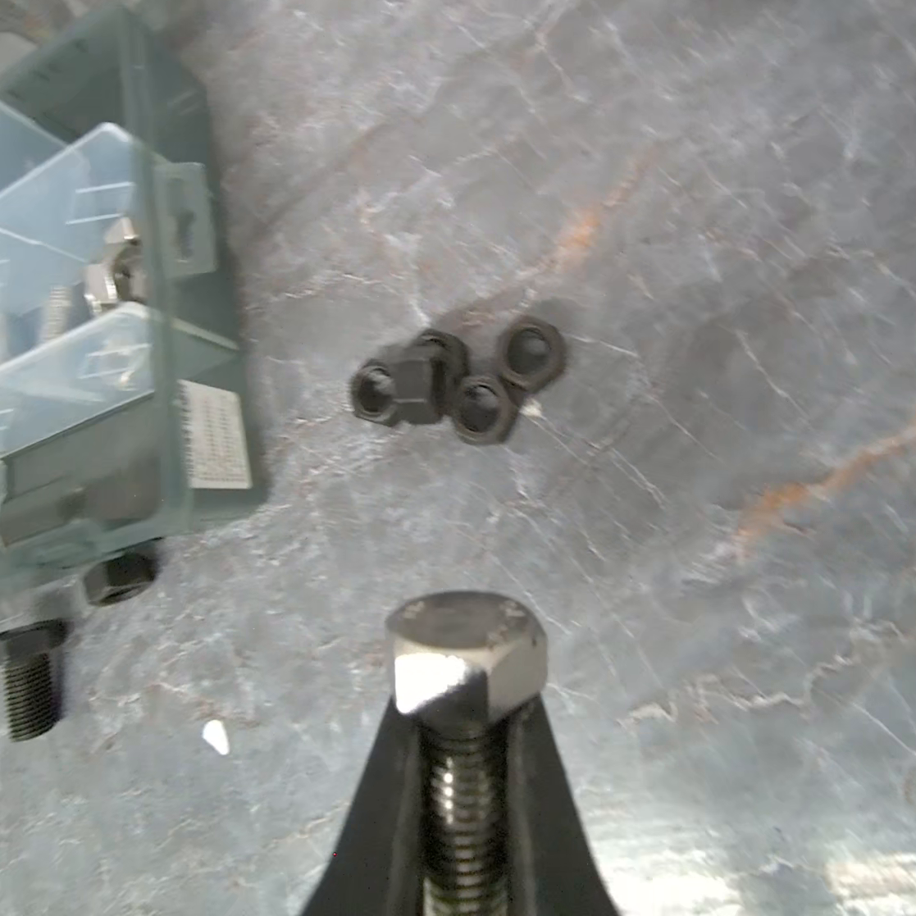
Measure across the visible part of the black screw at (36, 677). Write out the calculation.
True size ~ 4.1 cm
Opposite edges: (20, 627), (52, 725)
Size in the image = sqrt((52 - 20)**2 + (725 - 627)**2) = 103 px
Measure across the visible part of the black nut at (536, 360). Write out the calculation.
True size ~ 2.2 cm
Opposite edges: (505, 329), (554, 378)
Size in the image = sqrt((554 - 505)**2 + (378 - 329)**2) = 69 px
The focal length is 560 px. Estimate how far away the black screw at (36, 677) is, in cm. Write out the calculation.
Depth = focal length * true size / size in the image = 560 * 4.1 / 103 = 22.3 cm
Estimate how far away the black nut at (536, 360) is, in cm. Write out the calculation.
Depth = focal length * true size / size in the image = 560 * 2.2 / 69 = 17.9 cm
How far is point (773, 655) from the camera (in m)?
0.15
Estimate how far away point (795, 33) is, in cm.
17.5
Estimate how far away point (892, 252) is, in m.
0.16
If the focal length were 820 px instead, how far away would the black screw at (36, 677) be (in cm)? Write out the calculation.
Depth = focal length * true size / size in the image = 820 * 4.1 / 103 = 32.6 cm
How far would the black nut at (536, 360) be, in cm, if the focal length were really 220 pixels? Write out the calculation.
Depth = focal length * true size / size in the image = 220 * 2.2 / 69 = 7.0 cm
